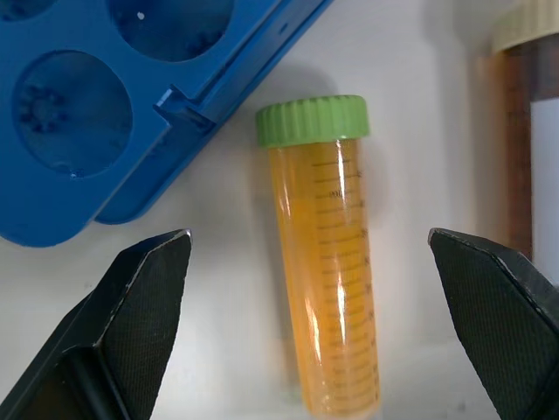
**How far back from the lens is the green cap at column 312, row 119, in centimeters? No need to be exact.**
Looks like 10 cm.

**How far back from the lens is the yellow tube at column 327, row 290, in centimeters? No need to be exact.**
Looks like 11 cm.

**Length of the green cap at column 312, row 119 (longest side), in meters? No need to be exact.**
0.03 m, roughly.

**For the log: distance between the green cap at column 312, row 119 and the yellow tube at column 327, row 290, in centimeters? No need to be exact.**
About 5 cm.

